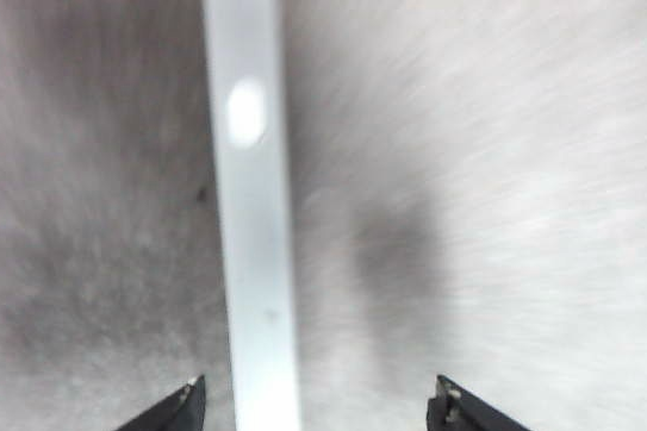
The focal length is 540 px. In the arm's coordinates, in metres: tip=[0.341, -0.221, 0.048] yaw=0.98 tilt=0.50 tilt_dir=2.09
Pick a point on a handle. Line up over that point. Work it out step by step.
Handle: at (257, 299)
Going straight down, the gripper lands at: (298, 385)
Error right in the image ≈ -0.012 m
Error up in the image ≈ 0.025 m
Image right, in the arm's axes = (cos(yaw), sin(yaw)) = (cos(0.98), sin(0.98)) = (0.557, 0.830)
Image up, in the arm's axes = (-sin(yaw), cos(yaw)) = (-0.830, 0.557)
Move = error right × image right + error up × image up = -0.012 × (0.557, 0.830) + 0.025 × (-0.830, 0.557) = (-0.027, 0.004) m
Target = tip + move = (0.341, -0.221) + (-0.027, 0.004) = (0.314, -0.217) m
Length of the move = √((-0.027)² + 0.004²) = 0.027 m
Lined up before the move (within 0.02 m)? 0.027 ≥ 0.02, so no
